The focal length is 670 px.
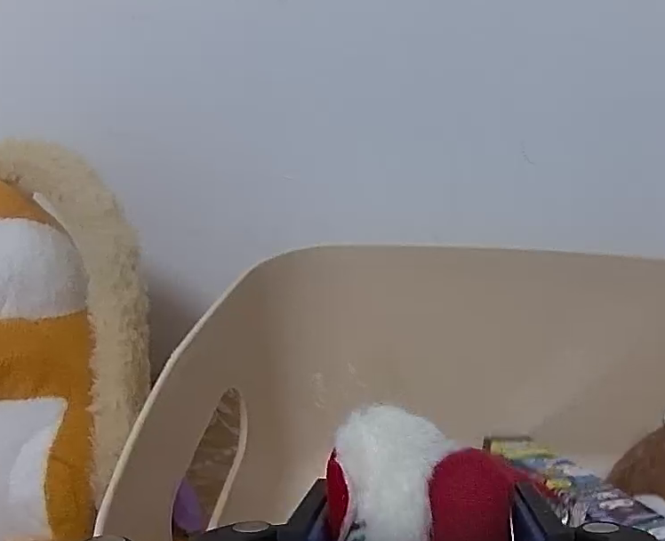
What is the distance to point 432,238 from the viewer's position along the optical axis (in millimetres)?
372

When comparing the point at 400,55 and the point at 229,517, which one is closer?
the point at 229,517

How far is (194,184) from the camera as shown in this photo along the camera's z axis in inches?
14.25

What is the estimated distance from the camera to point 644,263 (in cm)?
26.4

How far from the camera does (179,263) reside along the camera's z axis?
0.381 m

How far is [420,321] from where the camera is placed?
0.939ft

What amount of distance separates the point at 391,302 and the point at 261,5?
0.167m

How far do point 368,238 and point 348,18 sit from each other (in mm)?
122

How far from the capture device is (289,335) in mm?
278

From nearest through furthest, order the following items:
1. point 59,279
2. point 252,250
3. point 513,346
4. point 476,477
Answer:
point 476,477, point 59,279, point 513,346, point 252,250

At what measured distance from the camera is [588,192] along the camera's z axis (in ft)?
1.174

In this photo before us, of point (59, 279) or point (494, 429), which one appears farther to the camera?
point (494, 429)

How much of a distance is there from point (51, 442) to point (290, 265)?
0.384 feet

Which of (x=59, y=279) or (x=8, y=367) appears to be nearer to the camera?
(x=8, y=367)

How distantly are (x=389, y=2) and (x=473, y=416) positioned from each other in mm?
211

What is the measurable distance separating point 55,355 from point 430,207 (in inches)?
8.58

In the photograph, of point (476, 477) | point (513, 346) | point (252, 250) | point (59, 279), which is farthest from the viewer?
point (252, 250)

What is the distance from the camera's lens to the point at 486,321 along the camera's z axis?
283mm

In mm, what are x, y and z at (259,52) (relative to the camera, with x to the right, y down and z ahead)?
(-40, -113, 333)

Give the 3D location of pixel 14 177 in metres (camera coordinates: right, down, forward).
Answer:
(-0.132, -0.041, 0.252)

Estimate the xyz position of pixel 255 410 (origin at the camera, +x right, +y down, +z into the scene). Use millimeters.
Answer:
(-32, 55, 262)

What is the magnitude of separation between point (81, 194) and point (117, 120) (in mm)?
119

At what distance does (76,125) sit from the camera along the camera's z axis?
0.348m
